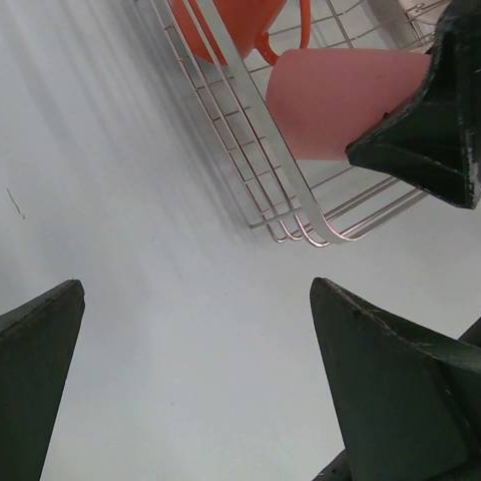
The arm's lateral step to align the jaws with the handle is 2 in right.
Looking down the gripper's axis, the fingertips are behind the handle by 10 in.
